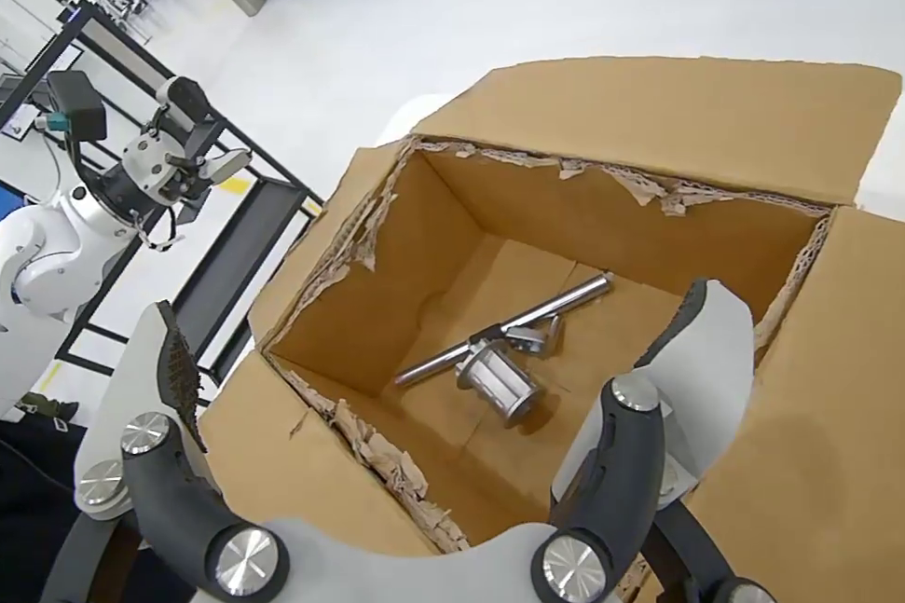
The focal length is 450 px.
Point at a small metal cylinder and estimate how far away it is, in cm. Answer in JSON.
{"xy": [486, 368], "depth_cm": 37.5}
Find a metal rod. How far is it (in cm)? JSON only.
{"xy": [595, 286], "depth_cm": 38.8}
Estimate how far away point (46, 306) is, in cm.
45.7
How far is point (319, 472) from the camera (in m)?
0.27
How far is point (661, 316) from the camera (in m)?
0.36
